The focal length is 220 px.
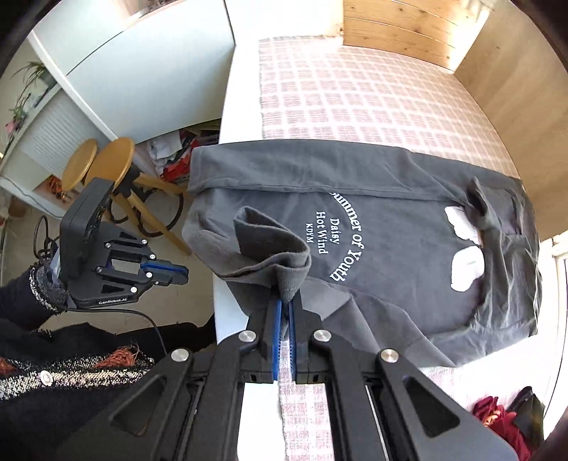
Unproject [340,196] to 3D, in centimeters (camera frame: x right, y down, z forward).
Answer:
(6.7, -5.0, 25.1)

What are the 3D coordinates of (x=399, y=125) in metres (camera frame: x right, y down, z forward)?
(0.190, -0.186, 0.285)

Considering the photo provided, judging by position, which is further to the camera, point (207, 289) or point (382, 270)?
point (207, 289)

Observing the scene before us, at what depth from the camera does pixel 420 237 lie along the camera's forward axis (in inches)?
9.04

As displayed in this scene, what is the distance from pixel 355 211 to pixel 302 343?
195mm

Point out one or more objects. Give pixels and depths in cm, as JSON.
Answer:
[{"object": "checked mat", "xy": [355, 92], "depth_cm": 31.2}, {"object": "grey t-shirt", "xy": [391, 227], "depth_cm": 23.6}, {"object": "white table", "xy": [231, 106], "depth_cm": 32.0}]

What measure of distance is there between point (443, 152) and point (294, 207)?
273 millimetres

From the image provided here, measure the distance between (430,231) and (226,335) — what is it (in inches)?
10.77

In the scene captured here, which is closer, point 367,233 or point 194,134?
point 367,233

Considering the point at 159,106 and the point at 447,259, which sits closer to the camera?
the point at 447,259

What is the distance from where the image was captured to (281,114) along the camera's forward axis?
0.30 metres

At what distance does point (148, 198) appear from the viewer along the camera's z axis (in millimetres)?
1187

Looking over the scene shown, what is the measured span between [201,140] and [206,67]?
1.403 feet

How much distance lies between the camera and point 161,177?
1.03 m

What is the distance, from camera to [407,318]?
0.19 metres

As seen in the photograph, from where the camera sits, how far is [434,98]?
309 mm

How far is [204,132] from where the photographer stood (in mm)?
866

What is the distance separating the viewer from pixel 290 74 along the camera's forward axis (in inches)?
13.33
